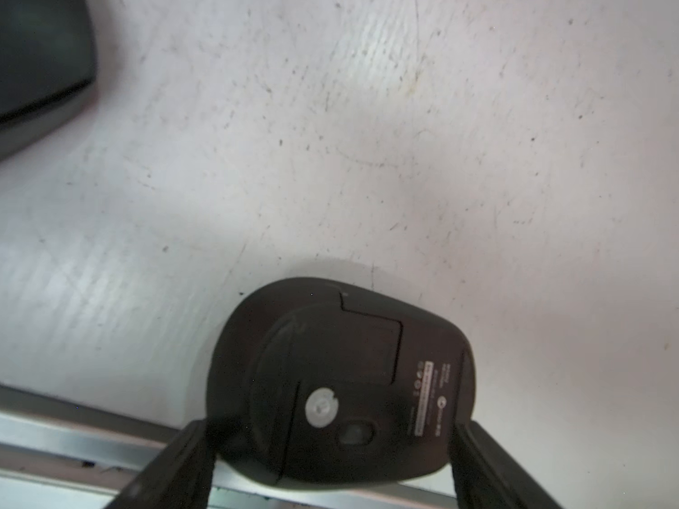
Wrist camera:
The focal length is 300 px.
Compute the displacement from the fingertips to the black mouse at (6,50) in the end-effector frame.
A: left by 3.2 inches, up by 3.9 inches, forward by 1.0 inches
B: right by 3.2 inches, down by 3.9 inches, forward by 1.0 inches
C: left by 3.2 inches, down by 3.9 inches, forward by 1.0 inches
D: right by 3.2 inches, up by 3.9 inches, forward by 1.0 inches
A: left by 3.2 inches, up by 3.9 inches, forward by 1.0 inches
